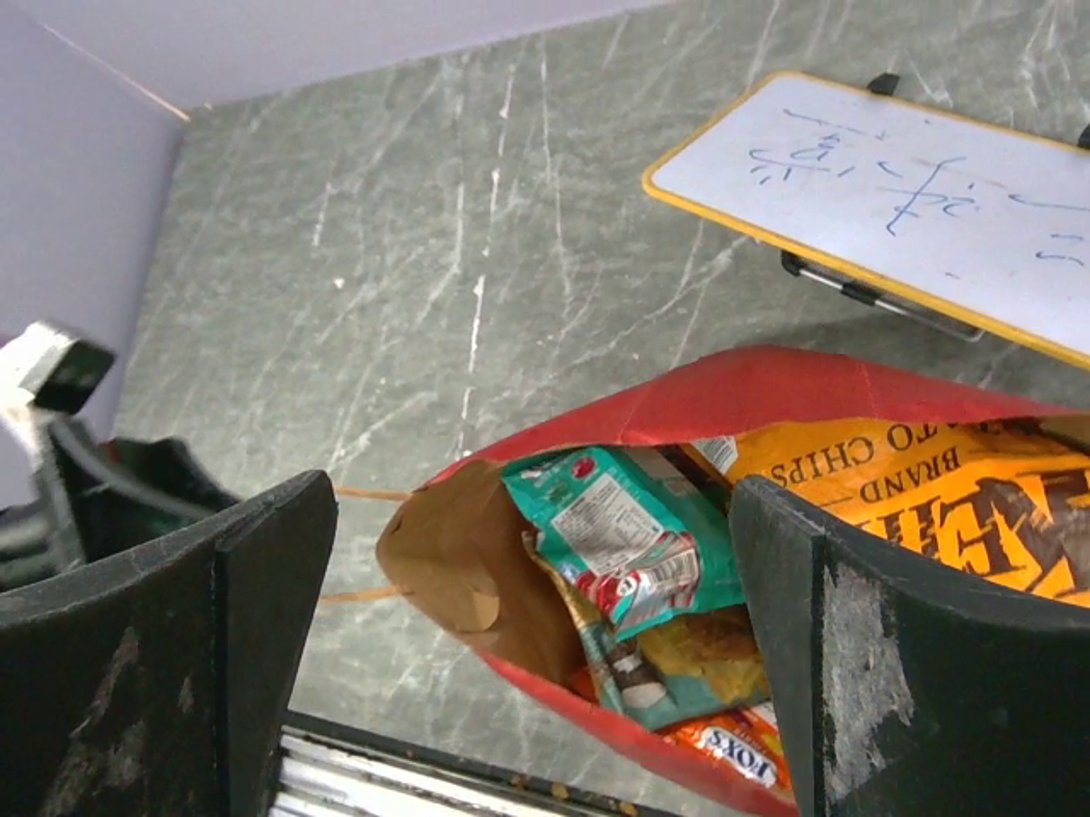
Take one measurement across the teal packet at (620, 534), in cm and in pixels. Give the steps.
Actual size ≈ 11.4 cm
Edge pixels: (543, 558), (715, 505)
Apparent size = √((715 - 543)² + (558 - 505)²) = 180 px
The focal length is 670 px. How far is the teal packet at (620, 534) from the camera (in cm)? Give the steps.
Depth = focal length × actual size / apparent size = 670 × 11.4 / 180 = 42.4 cm
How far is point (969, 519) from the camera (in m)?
0.275
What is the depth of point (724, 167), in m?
0.458
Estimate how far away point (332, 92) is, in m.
0.800
